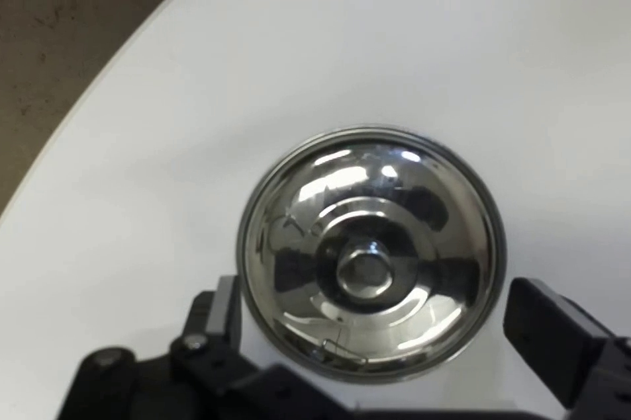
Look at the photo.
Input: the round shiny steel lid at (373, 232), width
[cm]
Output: 9.7 cm
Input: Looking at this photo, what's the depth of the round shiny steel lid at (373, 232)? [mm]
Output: 176 mm
